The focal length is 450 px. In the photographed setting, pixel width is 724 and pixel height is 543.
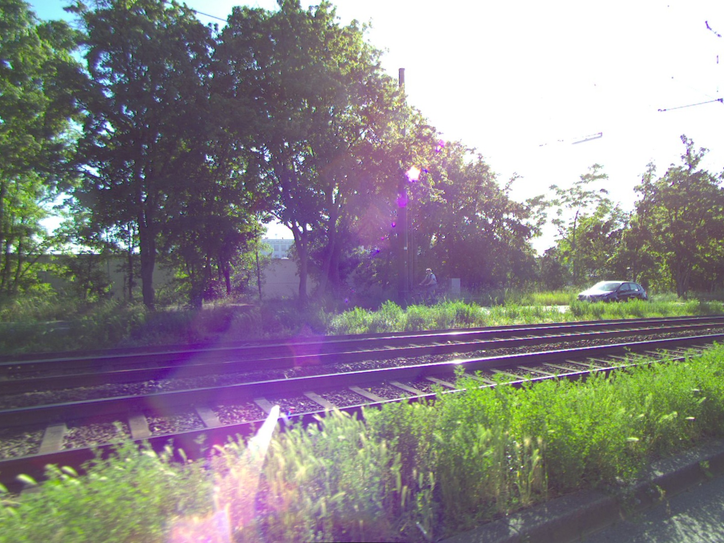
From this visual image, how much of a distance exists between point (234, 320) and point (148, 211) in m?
7.14

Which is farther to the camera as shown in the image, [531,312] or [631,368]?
[531,312]

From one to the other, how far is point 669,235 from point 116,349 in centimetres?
3701

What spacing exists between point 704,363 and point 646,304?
55.1ft

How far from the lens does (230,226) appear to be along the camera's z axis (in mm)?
16265

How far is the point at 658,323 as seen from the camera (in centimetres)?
1337

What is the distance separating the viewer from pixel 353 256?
27.6 metres

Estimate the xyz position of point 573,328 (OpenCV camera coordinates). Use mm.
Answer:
(5359, 1386, 11299)

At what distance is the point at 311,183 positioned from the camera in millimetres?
21378

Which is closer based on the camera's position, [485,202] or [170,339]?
[170,339]

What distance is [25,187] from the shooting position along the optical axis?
22.6 metres

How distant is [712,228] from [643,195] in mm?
7055

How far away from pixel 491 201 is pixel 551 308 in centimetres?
2586

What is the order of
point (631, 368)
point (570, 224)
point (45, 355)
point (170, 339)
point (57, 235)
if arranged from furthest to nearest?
point (570, 224) > point (57, 235) > point (170, 339) > point (45, 355) > point (631, 368)

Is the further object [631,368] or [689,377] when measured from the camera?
[631,368]

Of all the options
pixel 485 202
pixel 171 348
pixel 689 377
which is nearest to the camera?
pixel 689 377

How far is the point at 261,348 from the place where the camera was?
8.64m

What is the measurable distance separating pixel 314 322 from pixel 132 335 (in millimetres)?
3922

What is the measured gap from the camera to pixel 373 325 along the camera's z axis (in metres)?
11.2

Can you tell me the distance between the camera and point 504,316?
535 inches

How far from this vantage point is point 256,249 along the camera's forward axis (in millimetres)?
28545

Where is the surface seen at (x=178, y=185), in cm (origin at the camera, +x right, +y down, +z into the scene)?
(-595, -267, 1446)

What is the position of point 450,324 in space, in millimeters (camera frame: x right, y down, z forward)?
(2429, 1396, 12198)
